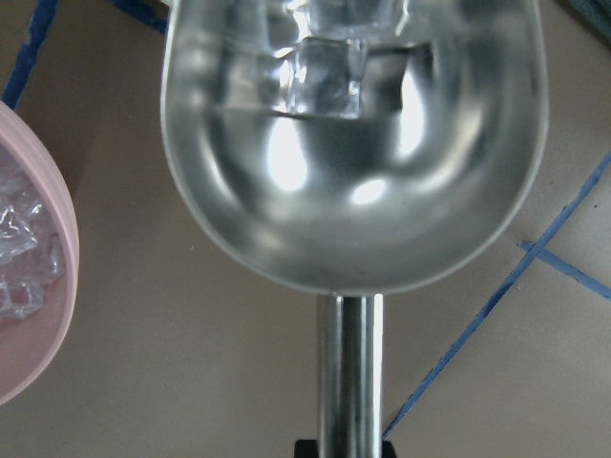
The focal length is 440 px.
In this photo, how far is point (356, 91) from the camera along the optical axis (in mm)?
142

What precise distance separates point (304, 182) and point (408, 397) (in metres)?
0.35

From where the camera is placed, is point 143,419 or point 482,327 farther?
point 482,327

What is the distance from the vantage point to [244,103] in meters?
0.14

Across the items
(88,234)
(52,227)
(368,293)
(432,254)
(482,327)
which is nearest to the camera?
(368,293)

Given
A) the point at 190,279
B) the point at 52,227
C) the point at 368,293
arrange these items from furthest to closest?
the point at 190,279 → the point at 52,227 → the point at 368,293

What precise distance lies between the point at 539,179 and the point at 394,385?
0.22m

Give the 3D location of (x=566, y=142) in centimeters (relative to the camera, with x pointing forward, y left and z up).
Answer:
(34.2, -20.1, 6.6)

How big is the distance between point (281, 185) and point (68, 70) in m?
0.19

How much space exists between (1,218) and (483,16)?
0.24 meters

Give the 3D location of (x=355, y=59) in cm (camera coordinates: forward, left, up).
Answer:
(14.1, -1.6, 5.4)

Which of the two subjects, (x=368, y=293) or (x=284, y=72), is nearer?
(x=368, y=293)

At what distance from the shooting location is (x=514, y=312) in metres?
0.41

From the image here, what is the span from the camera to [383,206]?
135mm

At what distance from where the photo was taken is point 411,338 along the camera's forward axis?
0.39 m

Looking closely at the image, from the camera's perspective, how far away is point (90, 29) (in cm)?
24.5

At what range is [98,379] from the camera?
13.56 inches

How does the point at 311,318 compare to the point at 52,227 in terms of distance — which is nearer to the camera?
the point at 52,227

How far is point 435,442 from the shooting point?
18.21 inches

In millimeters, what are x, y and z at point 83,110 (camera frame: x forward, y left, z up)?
(262, 133, 70)

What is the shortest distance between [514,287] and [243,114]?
33.8 cm

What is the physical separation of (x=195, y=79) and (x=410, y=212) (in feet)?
0.25

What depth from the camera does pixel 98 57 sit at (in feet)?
0.83
